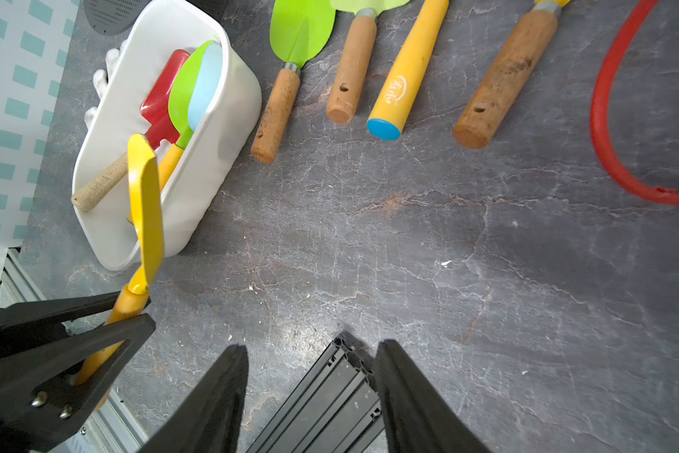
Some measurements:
Q1. Suppose a hand presses on the camera-view left side of the red shovel at (159, 102) and shoves it sideways; will the red shovel at (159, 102) go away from the gripper or toward the gripper?
A1. Toward the gripper.

Q2. Say someone nudges the green shovel at (182, 98) straight toward the middle of the picture. Would it slide left or right?
A2. Right.

Q3. To shove the red shovel at (159, 102) toward the middle of the image, which side of it do you press on, right or left?
A3. Left.

